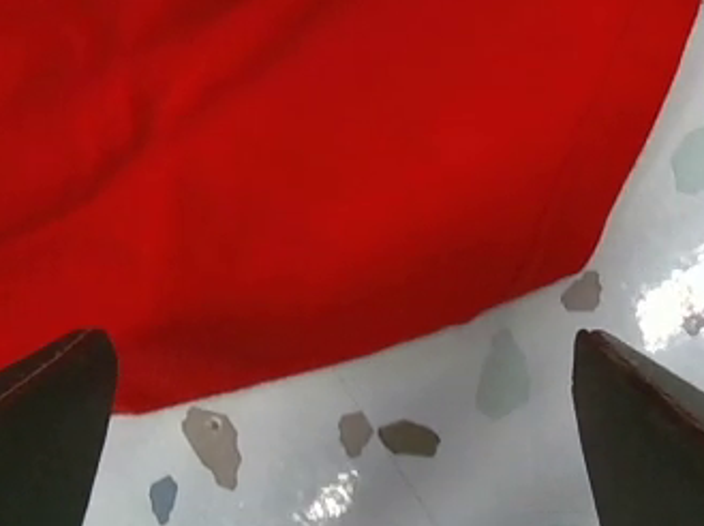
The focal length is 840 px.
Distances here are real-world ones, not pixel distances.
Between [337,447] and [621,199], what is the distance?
8.5 centimetres

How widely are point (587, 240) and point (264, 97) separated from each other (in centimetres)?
7.7

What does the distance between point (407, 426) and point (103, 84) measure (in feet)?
0.328

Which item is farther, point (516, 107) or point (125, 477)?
point (125, 477)

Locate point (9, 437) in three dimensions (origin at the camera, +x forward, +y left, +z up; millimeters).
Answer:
(109, 43, -22)

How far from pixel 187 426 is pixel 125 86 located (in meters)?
0.080

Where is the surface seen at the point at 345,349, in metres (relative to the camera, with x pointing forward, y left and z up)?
(0.190, 0.001, -0.019)

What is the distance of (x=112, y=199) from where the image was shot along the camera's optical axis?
186mm

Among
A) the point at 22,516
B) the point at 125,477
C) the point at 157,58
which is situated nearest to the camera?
the point at 22,516

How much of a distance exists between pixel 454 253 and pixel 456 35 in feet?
0.154

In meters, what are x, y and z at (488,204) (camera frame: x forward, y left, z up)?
(0.179, -0.030, 0.013)

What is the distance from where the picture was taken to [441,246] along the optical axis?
18.2 centimetres

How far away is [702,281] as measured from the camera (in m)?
0.177

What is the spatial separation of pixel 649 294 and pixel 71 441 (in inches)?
4.71

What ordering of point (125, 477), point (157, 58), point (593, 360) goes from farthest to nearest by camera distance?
point (125, 477)
point (157, 58)
point (593, 360)

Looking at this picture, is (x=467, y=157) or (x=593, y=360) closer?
(x=593, y=360)

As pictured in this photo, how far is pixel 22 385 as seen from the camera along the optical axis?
0.380 ft

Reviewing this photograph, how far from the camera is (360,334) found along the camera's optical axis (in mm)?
188

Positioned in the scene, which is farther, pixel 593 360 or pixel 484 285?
pixel 484 285

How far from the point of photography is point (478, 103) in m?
0.176

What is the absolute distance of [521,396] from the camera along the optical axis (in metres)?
0.187

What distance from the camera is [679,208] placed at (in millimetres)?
176

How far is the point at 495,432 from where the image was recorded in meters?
0.188
